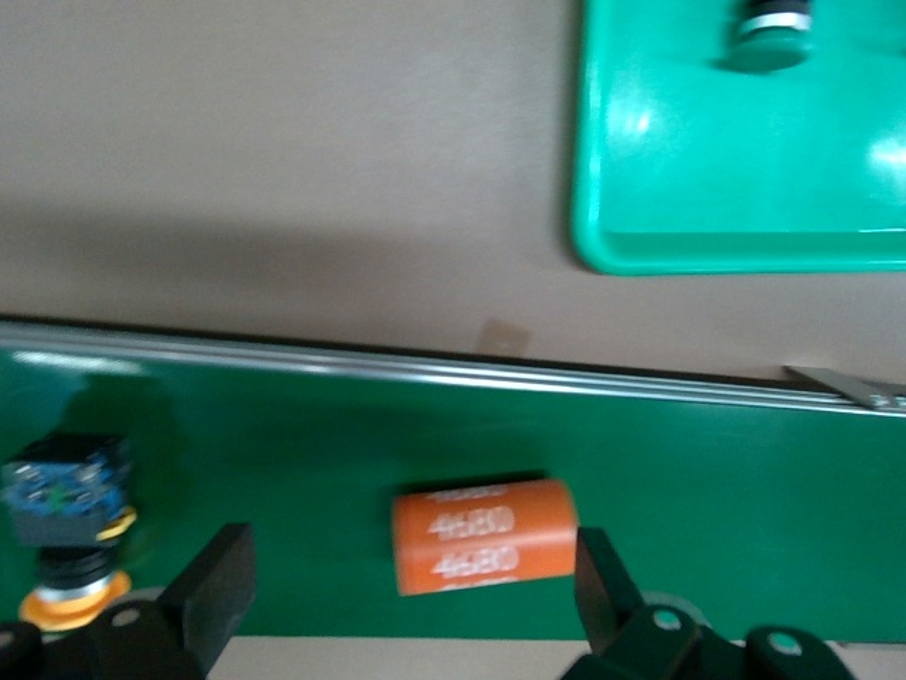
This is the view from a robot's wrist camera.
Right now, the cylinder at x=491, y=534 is 9 cm from the gripper tips.
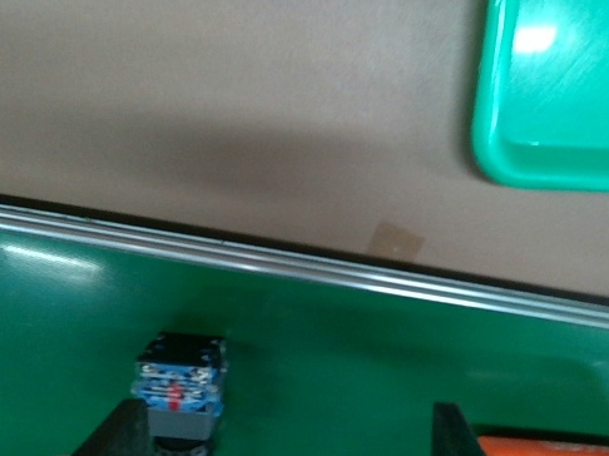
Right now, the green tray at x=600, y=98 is 23 cm from the gripper tips.
